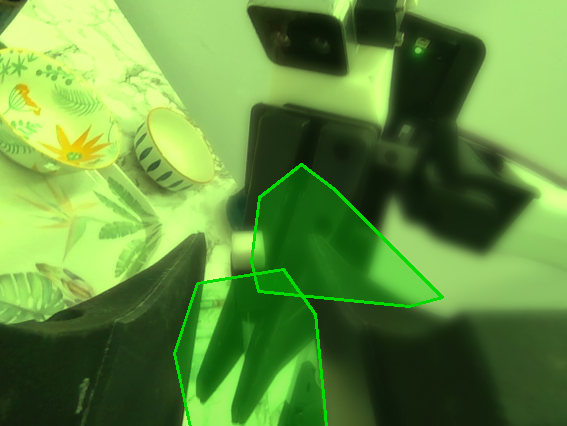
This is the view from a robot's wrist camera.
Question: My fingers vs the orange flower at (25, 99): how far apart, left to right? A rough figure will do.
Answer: left: 9 inches

